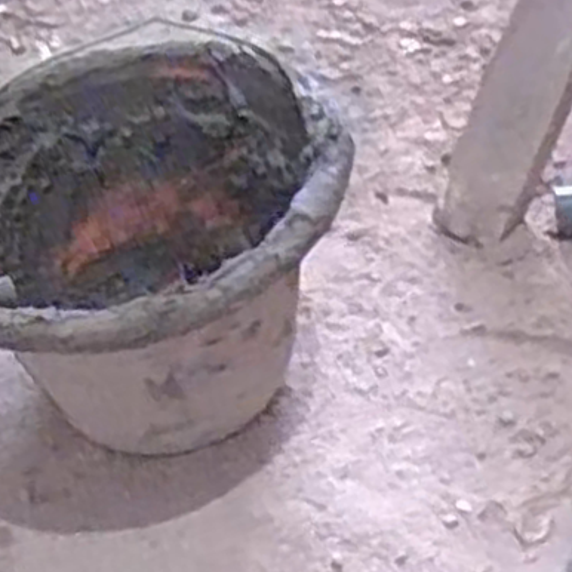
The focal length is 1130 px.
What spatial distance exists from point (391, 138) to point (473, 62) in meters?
0.134

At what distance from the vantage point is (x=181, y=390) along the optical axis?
0.610m

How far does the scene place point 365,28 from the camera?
1.080 metres

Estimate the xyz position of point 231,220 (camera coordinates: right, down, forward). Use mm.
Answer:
(-37, -44, 764)

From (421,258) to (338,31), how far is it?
1.120ft

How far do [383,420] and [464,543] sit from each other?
0.103 metres

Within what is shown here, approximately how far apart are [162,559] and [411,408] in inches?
7.30

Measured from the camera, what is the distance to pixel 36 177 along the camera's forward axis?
0.721 m

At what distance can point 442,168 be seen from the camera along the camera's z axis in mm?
897

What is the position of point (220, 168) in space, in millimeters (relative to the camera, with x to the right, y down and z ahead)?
(-44, -77, 747)

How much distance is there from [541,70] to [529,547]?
300 millimetres

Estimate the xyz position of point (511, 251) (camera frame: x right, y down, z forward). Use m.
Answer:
(0.159, -0.024, 0.811)

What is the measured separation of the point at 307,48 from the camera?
3.435 ft

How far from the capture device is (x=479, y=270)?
800 mm

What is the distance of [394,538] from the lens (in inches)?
24.51

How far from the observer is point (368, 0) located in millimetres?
1126

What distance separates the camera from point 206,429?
2.167ft
